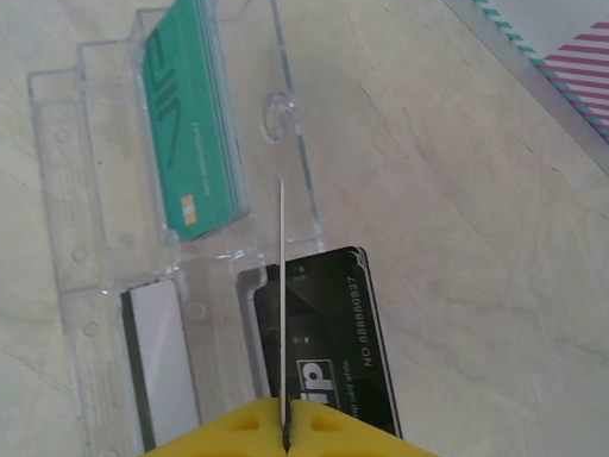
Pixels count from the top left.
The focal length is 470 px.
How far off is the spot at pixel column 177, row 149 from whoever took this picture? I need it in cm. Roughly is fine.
18 cm
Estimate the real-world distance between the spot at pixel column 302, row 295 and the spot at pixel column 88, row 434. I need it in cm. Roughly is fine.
14 cm
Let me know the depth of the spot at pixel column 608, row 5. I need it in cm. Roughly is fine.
29 cm
